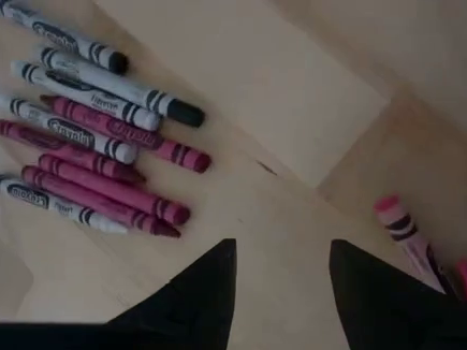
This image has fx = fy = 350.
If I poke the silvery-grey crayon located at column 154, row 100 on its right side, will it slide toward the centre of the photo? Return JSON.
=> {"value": "no"}
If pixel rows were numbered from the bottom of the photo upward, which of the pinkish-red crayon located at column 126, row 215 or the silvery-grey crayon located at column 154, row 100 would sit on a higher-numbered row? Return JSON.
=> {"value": "the silvery-grey crayon"}
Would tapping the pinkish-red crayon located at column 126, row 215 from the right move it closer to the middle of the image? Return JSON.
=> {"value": "no"}
